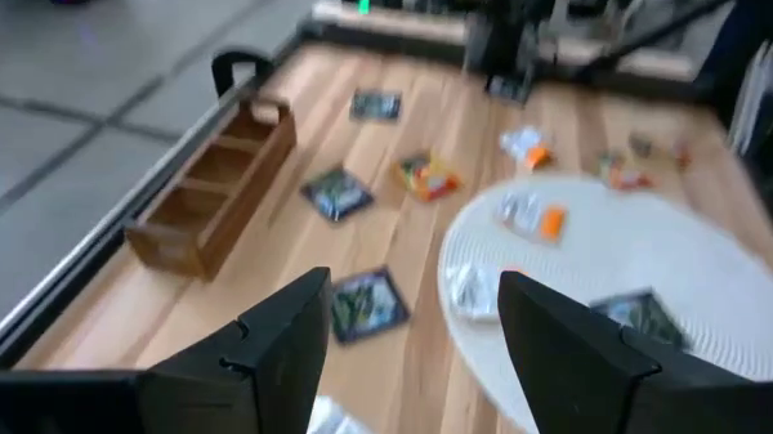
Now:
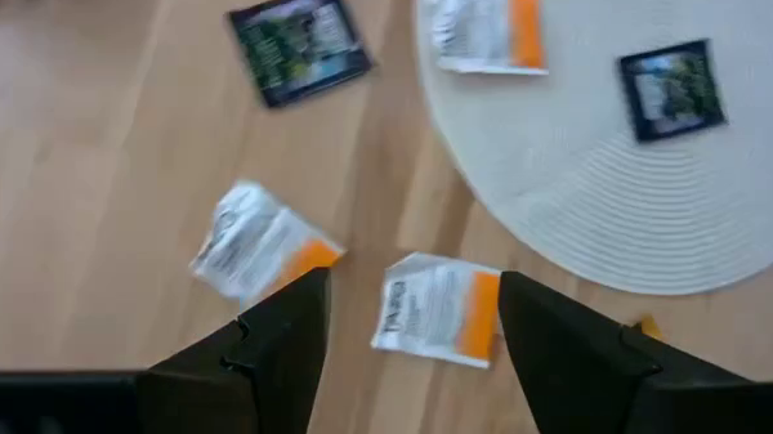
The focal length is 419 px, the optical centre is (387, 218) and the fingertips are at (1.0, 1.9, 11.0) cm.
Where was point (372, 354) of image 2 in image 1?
out of view
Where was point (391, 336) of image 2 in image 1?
out of view
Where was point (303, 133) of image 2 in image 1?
[363, 361]
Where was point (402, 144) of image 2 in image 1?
[434, 368]
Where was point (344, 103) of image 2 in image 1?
[392, 340]
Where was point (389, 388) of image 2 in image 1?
out of view
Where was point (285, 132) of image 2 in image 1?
[351, 363]
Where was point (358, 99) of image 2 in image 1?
[401, 337]
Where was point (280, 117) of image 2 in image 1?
[348, 351]
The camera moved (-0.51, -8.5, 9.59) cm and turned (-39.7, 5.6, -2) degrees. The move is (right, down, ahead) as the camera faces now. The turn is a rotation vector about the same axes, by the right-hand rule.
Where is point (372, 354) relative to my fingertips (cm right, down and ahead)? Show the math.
Same point in image 1: out of view, so can't triangulate
Depth by eye ≈ 26.3 cm
Right of the camera = (x - centre x) · depth / focal length = (372 - 387) · 26.3 / 419 = -0.9 cm
Down from the camera = (y - centre y) · depth / focal length = (354 - 218) · 26.3 / 419 = 8.5 cm
From the fingertips = (right, down, depth) - fingertips = (-0.9, 8.5, 26.3) - (1.0, 1.9, 11.0) = (-1.9, 6.6, 15.3) cm
Would closing now pinch that exact spot? no
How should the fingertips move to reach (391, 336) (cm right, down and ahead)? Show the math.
Same point in image 1: out of view, so can't triangulate
Depth by eye ≈ 26.2 cm
Right of the camera = (x - centre x) · depth / focal length = (391 - 387) · 26.2 / 419 = 0.3 cm
Down from the camera = (y - centre y) · depth / focal length = (336 - 218) · 26.2 / 419 = 7.4 cm
From the fingertips = (right, down, depth) - fingertips = (0.3, 7.4, 26.2) - (1.0, 1.9, 11.0) = (-0.7, 5.5, 15.2) cm
Would closing now pinch that exact spot? no
